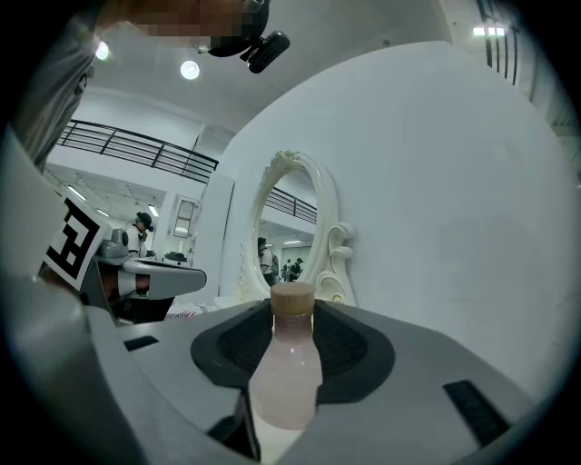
How far is the surface at (205,235) from me, looking through this camera?
109.6 centimetres
does the surface at (362,214) sit further than 62 centimetres away from the lens
no
How far is the surface at (292,297) away from the surface at (218,275)?
126.1 centimetres
Can you tell me which is farther away, the surface at (214,234) or the surface at (413,295)?
the surface at (214,234)
